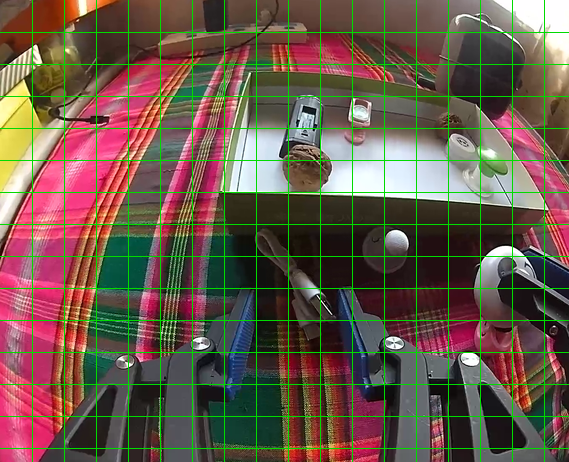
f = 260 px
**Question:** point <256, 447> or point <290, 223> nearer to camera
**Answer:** Point <256, 447>, by the look of it.

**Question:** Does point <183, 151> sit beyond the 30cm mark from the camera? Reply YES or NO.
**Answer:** NO

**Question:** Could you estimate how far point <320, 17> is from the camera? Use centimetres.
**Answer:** Around 38.7cm.

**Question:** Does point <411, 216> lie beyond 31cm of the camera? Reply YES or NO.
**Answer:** NO

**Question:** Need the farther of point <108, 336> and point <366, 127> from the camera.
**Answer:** Point <366, 127> is more distant.

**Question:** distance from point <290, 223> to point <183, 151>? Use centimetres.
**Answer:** Just about 11.5cm.

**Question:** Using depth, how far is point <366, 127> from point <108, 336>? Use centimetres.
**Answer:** Around 24.6cm, point to point.

